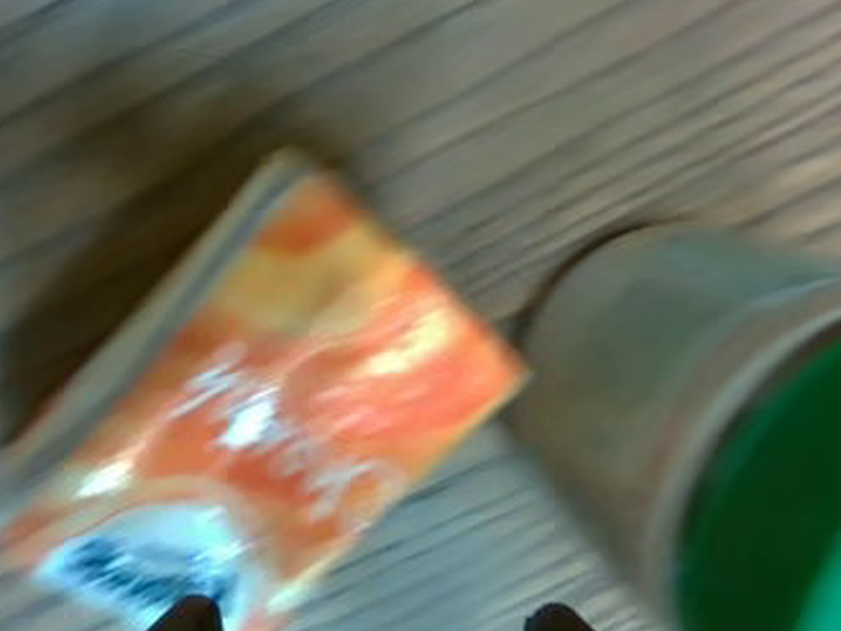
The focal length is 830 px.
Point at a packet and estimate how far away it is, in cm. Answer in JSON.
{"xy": [302, 369], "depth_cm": 11.7}
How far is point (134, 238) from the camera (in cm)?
14.0
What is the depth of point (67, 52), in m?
0.129
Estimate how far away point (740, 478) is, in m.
0.108
